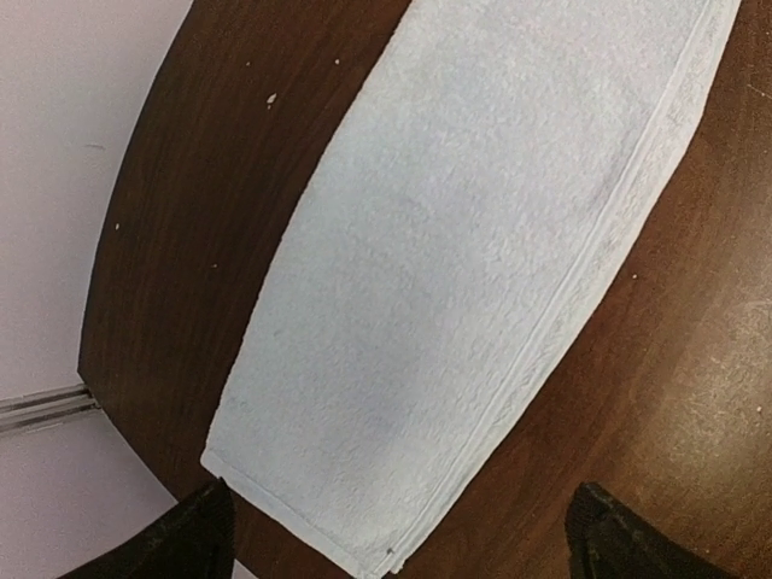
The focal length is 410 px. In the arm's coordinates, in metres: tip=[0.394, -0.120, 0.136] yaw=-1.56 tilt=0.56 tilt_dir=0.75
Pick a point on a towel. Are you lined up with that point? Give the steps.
Towel: at (499, 159)
Where the gripper would land: (491, 398)
Offset right in the picture ≈ 0.006 m
Offset up in the picture ≈ 0.125 m
Picture right, in the arm's axes = (cos(yaw), sin(yaw)) = (cos(-1.56), sin(-1.56)) = (0.011, -1.000)
Picture up, in the arm's axes = (-sin(yaw), cos(yaw)) = (1.000, 0.011)
Move = offset right × picture right + offset up × picture up = 0.006 × (0.011, -1.000) + 0.125 × (1.000, 0.011) = (0.125, -0.005) m
Goal = tip + move = (0.394, -0.120) + (0.125, -0.005) = (0.519, -0.125) m
Distance to move = √(0.125² + (-0.005)²) = 0.125 m
Lined up (within 0.02 m)? 0.125 ≥ 0.02, so no
